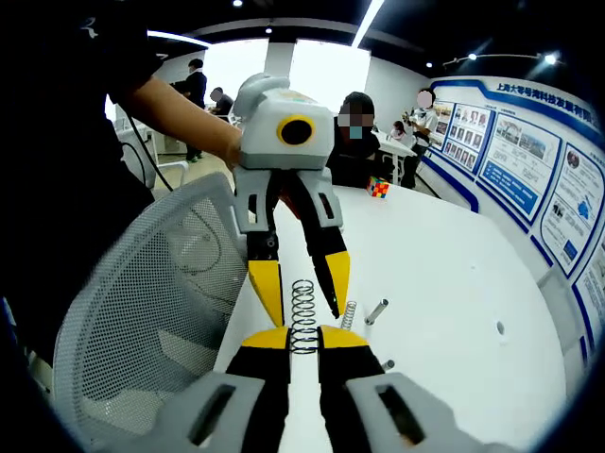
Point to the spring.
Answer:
(302, 311)

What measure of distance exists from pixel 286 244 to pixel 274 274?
26.9 centimetres

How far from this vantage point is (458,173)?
2422 mm

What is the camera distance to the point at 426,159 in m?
3.413

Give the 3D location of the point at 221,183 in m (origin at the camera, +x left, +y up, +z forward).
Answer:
(0.142, 0.085, 0.308)

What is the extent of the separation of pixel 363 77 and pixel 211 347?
4.991 metres

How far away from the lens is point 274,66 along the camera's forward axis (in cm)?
335.5

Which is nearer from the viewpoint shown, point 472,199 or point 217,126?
point 217,126

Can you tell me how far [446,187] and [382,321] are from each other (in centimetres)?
349.3

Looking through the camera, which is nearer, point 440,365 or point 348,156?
point 440,365

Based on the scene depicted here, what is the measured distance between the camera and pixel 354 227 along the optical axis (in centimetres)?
48.5

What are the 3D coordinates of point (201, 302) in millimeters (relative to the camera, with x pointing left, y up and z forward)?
(168, -111, 279)

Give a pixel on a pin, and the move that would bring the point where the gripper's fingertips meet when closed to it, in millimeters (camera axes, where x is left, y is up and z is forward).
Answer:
(376, 311), offset (-99, -52, 136)

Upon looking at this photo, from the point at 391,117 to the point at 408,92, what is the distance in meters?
0.835

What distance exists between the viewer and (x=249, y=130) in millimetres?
128

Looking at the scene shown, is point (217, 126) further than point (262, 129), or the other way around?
point (217, 126)

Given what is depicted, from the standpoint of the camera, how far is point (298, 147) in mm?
146

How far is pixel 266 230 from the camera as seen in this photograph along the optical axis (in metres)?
0.142

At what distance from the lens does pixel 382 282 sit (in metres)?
0.355
